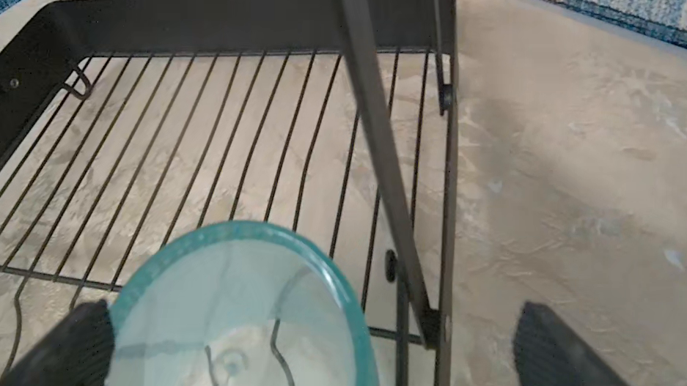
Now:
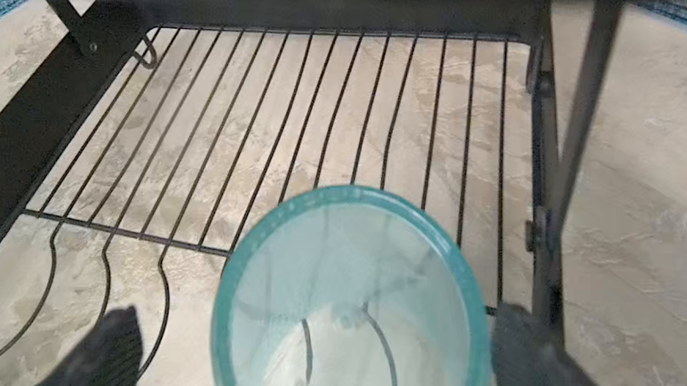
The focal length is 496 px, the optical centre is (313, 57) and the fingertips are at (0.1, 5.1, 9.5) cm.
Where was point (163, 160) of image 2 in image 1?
[89, 194]
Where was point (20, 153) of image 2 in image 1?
out of view
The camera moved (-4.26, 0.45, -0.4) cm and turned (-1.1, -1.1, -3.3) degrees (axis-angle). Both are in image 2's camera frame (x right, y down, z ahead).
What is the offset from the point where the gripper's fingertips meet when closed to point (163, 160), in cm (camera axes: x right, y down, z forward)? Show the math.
Match in image 1: (89, 194)
Lens distortion: small
Without the rotation = (89, 194) rotated by (1.1, 1.1, 3.3) degrees = (94, 170)
Shift in x = 94 - 163 = -69 px
Pixels from centre = 94 - 313 = -219 px
Depth = (focal length * move right - pixels from centre * move ahead) / shift = (496 * (-4.26) - (-219) * (-0.4)) / (-69) = (-2112.96 - 87.6) / (-69) = -2200.56 / (-69) = 31.9 cm
Right of the camera: about -9.6 cm
Down from the camera: about 6.2 cm
From the fingertips = (right, down, depth) - fingertips = (-9.6, 6.2, 31.9) - (0.1, 5.1, 9.5) = (-9.7, 1.1, 22.4) cm
Would the fingertips close on that exact spot? no
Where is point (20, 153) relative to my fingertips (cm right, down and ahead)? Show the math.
Match in image 1: out of view, so can't triangulate
Estimated depth: about 29.1 cm
Right of the camera: about -17.2 cm
Down from the camera: about 5.3 cm
From the fingertips = (right, down, depth) - fingertips = (-17.2, 5.3, 29.1) - (0.1, 5.1, 9.5) = (-17.3, 0.2, 19.6) cm
Would the fingertips close on that exact spot? no
